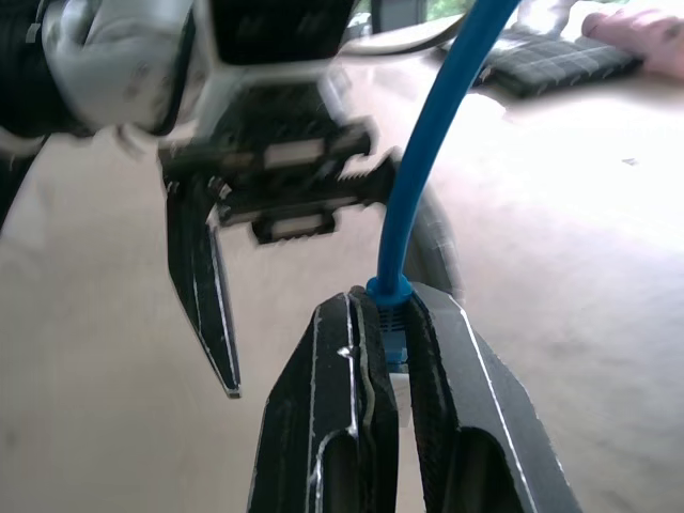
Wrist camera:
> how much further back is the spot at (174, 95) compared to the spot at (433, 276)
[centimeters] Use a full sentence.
From the camera, the spot at (174, 95) is more distant than the spot at (433, 276) by 4.1 centimetres.
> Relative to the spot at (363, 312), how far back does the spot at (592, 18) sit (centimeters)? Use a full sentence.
Relative to the camera, the spot at (592, 18) is deeper than the spot at (363, 312) by 40.7 centimetres.
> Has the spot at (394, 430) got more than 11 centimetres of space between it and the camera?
No.
